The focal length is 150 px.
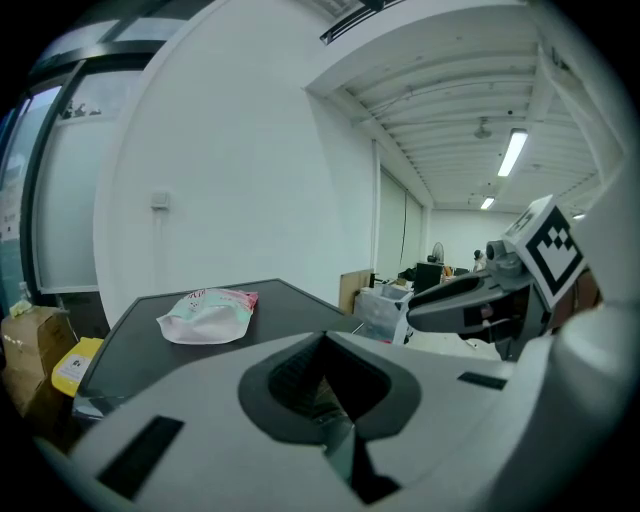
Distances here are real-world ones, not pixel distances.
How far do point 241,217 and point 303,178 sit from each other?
1.771ft

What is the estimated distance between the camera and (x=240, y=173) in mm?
746

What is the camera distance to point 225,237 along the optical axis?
752 mm

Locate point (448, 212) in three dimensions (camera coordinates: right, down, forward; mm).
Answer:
(4255, -1453, 3959)

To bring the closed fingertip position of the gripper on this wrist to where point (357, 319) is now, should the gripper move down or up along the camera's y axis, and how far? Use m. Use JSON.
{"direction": "down", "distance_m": 0.109}

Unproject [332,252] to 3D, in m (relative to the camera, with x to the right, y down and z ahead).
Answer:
(0.118, -0.036, 1.339)

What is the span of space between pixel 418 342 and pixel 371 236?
1620 millimetres

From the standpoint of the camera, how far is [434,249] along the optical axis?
117.52 inches

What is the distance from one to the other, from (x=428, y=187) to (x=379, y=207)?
9.630ft

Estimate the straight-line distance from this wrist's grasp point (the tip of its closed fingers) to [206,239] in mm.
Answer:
846

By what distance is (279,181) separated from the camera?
91.6 centimetres

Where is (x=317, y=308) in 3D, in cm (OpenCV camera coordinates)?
(-0.5, 15.3, 42.6)

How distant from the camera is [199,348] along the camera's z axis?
21.3 centimetres

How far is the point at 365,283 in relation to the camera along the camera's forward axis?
1.730 meters

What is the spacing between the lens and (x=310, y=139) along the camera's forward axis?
101.8cm

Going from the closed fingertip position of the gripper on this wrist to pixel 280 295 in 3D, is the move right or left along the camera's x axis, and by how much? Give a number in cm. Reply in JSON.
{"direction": "left", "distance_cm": 14.5}

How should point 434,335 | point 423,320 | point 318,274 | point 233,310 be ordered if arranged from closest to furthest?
point 423,320 < point 233,310 < point 318,274 < point 434,335

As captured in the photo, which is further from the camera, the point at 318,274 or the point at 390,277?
the point at 390,277

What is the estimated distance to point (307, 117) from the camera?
96.2 centimetres

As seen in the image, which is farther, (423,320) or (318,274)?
(318,274)

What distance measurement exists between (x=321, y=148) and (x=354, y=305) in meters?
1.593

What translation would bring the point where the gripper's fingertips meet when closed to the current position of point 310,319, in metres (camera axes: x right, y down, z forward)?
(-0.030, 0.107, 0.255)

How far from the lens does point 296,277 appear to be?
3.639 ft

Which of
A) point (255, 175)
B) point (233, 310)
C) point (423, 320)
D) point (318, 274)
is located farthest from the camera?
point (318, 274)

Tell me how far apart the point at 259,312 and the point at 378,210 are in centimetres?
181.5

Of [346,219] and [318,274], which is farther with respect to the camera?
[346,219]

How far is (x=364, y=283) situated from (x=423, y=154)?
249.2 centimetres
